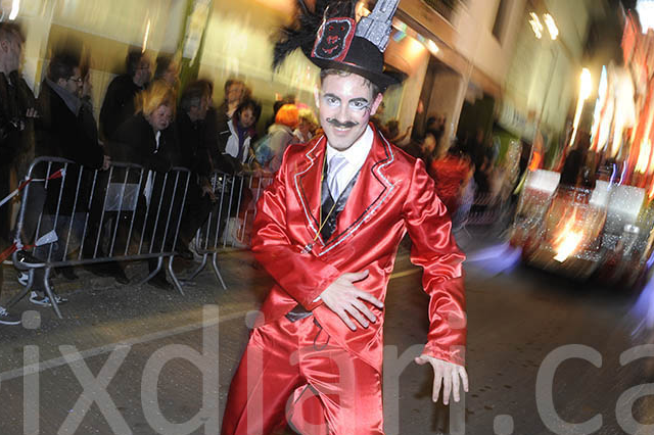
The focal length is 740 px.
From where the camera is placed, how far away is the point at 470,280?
383 inches

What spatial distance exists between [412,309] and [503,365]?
1.63 m

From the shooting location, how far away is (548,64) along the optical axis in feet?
91.5

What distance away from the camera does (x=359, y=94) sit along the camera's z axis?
2602mm

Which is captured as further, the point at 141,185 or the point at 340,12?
the point at 141,185

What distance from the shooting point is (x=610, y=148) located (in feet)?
40.8

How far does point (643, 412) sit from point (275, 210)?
13.1 feet

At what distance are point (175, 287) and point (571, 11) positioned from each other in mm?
23445

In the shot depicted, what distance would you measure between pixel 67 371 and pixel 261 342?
2.46 metres

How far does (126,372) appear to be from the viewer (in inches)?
187

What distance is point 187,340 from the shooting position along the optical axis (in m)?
5.57

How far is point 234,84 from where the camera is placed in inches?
323

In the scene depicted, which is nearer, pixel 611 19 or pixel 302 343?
pixel 302 343

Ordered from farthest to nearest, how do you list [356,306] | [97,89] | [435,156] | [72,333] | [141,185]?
[435,156] → [97,89] → [141,185] → [72,333] → [356,306]

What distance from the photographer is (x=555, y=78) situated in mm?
26614

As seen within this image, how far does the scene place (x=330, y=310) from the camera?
2536 millimetres

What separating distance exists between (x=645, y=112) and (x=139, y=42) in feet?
37.1

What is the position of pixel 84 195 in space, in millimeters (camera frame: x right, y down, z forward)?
(-1947, -177, 5965)

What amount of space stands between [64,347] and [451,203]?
835 centimetres

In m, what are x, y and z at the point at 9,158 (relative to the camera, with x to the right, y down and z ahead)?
(-2.24, -0.42, 5.26)

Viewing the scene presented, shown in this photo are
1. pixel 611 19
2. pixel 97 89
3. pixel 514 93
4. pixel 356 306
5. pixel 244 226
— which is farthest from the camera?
pixel 514 93

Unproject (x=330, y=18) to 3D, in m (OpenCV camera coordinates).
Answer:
(0.01, -0.73, 2.71)

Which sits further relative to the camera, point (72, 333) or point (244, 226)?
point (244, 226)
